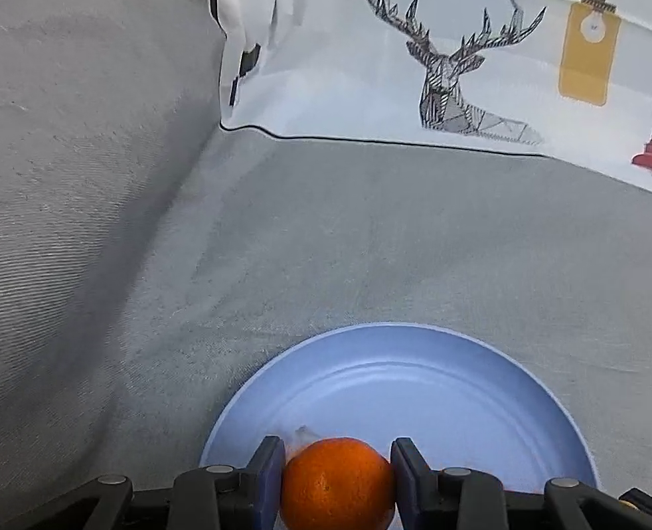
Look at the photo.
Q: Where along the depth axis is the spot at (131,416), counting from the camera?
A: approximately 23.5 centimeters
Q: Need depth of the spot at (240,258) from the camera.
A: approximately 32.2 centimeters
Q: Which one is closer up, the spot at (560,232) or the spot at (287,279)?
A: the spot at (287,279)
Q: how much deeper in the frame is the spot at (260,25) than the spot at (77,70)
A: approximately 21.6 centimeters
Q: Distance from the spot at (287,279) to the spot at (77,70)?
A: approximately 17.9 centimeters
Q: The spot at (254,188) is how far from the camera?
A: approximately 37.2 centimeters
